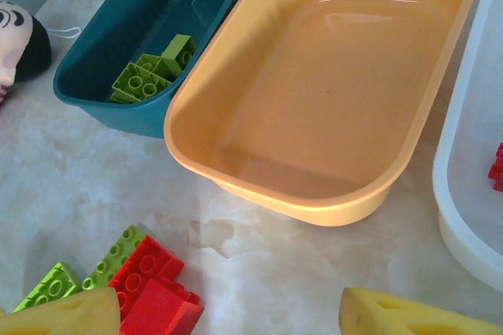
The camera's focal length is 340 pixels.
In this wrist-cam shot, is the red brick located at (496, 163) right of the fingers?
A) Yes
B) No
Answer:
A
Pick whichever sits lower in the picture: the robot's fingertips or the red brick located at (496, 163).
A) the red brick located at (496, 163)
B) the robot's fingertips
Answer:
B
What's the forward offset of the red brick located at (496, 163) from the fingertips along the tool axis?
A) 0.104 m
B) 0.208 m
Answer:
A
